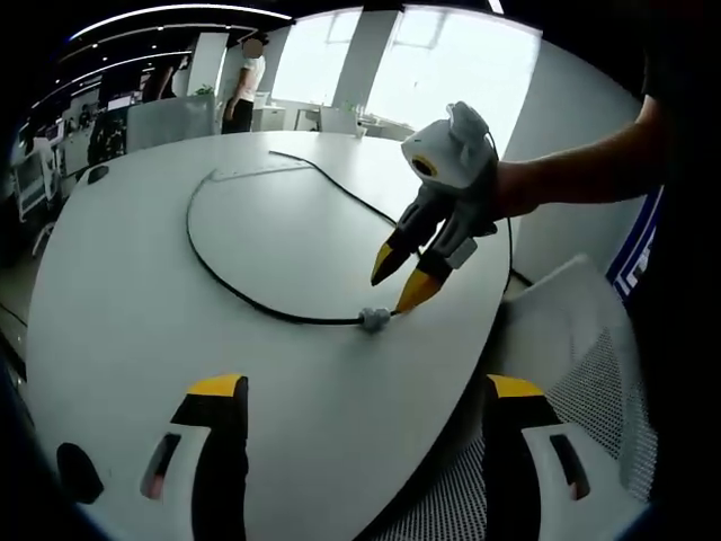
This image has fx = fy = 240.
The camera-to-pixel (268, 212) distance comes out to 374 millimetres.
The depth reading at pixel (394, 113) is 2520 millimetres.
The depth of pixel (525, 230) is 2006 millimetres.
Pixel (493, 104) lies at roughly 1744 millimetres from the camera.
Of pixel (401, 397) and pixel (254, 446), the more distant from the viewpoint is pixel (401, 397).
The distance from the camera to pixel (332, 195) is 497 millimetres.
